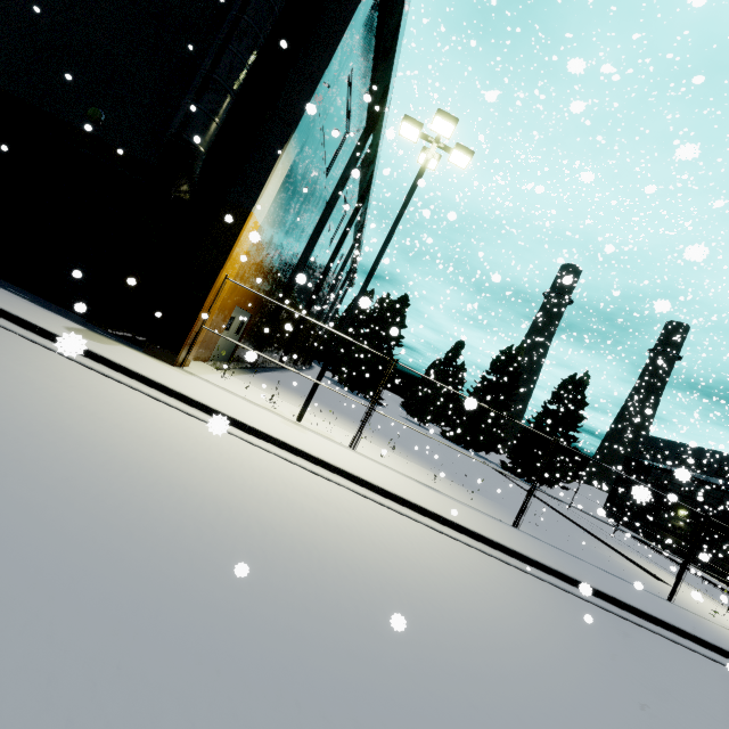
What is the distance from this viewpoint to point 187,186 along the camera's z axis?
30.9 feet

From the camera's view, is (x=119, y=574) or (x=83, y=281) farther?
(x=83, y=281)

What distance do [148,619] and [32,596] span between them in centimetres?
77

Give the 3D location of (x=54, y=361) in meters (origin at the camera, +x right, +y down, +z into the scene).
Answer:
(-6.04, -0.06, 7.10)

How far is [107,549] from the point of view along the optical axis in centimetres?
322

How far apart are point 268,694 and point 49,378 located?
6263 mm

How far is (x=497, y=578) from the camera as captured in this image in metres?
7.14

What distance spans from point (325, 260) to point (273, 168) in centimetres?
1863

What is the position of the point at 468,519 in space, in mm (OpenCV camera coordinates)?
(2690, 4012, 9406)

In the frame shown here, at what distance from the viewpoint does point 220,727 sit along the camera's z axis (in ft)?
7.52

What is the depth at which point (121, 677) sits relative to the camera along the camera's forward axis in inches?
90.7

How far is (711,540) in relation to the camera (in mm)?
32656

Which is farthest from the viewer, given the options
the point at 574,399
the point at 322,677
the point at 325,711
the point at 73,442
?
the point at 574,399

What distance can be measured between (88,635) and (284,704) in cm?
144

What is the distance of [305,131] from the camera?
11.4m

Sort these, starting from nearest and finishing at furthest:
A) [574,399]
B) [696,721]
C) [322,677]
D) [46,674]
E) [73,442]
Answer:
[46,674], [322,677], [73,442], [696,721], [574,399]

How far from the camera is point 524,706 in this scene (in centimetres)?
383

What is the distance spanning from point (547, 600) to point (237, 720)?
23.0ft

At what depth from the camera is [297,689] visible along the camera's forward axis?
2.79 m

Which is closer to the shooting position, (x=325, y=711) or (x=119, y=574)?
(x=325, y=711)

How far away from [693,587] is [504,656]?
75.3 feet

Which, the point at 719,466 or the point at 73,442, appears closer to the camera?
the point at 73,442

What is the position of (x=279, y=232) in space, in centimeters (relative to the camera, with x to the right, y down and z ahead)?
(-355, -550, 1524)
